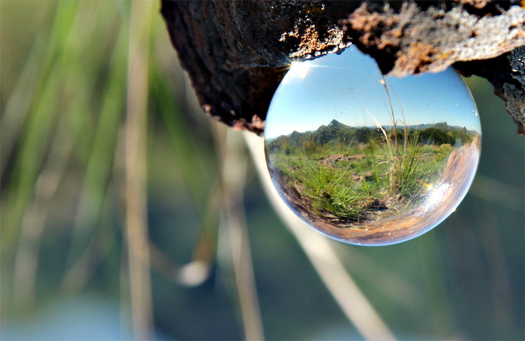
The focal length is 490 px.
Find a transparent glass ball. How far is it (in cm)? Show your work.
Position in the image: (371, 148)
Edges: (265, 131), (476, 164)
Size in pixels = √((476 - 265)² + (164 - 131)²) = 214 px
Physical size ≈ 5.9 cm
Depth = focal length · physical size / size in pixels = 490 · 5.9 / 214 = 13.5 cm
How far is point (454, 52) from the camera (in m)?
0.112
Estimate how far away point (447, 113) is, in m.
0.131
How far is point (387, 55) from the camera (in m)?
0.116
